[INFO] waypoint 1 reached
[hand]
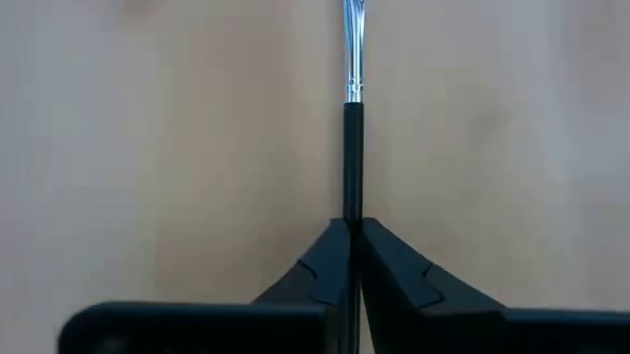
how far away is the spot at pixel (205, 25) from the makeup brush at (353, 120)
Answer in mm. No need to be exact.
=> 54 mm.
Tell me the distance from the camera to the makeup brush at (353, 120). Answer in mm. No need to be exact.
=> 104 mm.
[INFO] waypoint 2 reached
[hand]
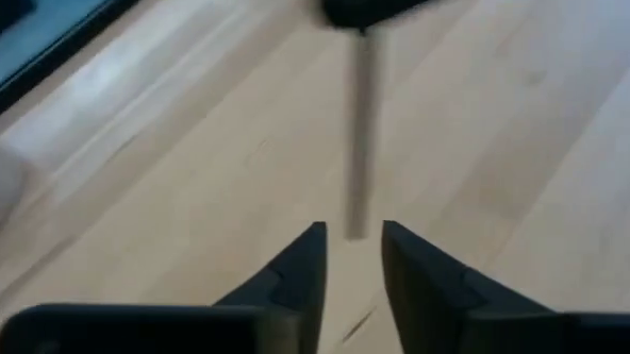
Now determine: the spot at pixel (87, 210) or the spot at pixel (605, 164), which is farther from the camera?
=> The spot at pixel (87, 210).
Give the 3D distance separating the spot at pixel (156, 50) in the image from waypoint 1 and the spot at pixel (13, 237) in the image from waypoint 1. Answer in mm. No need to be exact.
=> 68 mm.
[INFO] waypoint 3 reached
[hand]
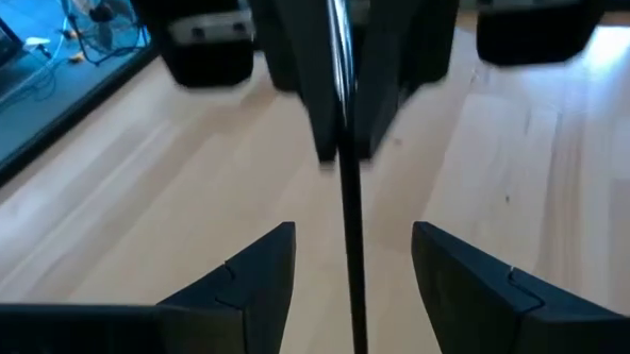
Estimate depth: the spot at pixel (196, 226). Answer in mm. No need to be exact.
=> 354 mm.
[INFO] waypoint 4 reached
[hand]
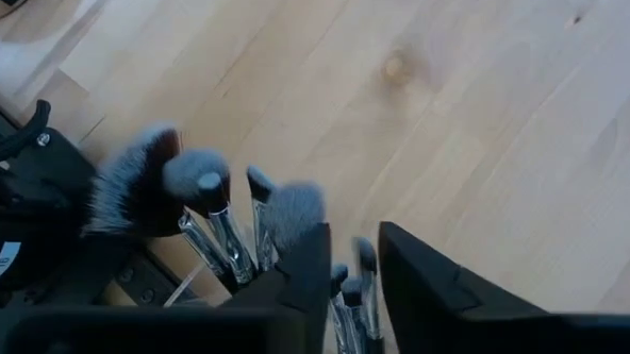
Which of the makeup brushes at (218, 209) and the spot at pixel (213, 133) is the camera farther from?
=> The spot at pixel (213, 133).
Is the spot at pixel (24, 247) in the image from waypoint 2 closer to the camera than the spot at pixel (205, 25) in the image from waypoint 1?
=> No.
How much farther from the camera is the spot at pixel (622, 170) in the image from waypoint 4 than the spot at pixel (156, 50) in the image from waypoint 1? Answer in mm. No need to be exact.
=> 93 mm.
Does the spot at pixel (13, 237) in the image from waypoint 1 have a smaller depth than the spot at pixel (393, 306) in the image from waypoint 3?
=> Yes.
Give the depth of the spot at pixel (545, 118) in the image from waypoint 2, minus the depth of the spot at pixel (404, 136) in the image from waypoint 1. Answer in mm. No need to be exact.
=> 167 mm.
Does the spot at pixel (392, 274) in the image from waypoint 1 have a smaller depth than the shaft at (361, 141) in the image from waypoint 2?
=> Yes.
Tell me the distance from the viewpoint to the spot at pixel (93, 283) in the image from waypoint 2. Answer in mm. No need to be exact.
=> 277 mm.
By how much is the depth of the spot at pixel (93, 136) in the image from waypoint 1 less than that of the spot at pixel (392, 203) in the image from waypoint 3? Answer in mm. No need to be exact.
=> 231 mm.
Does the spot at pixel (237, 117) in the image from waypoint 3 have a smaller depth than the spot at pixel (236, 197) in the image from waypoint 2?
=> No.
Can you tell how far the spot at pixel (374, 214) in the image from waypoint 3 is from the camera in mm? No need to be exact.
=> 326 mm.
